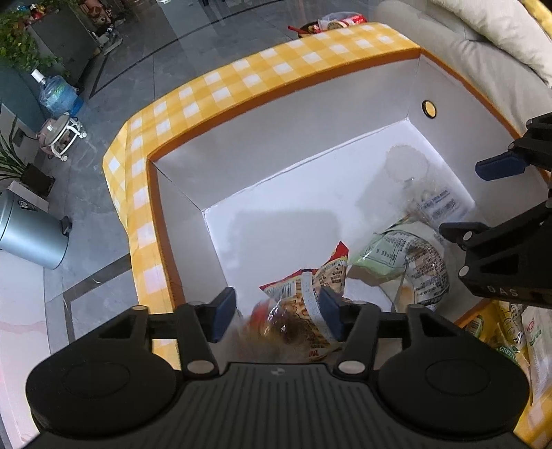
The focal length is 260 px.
Looking at point (273, 101) and point (406, 28), the camera sits closer to point (273, 101).
The difference in camera distance, point (273, 70) minus point (285, 395), is 32.2 centimetres.
Measured from the camera, the box at (276, 113) is 21.1 centimetres away.
Point (178, 62) sits 124.9 centimetres from the camera.
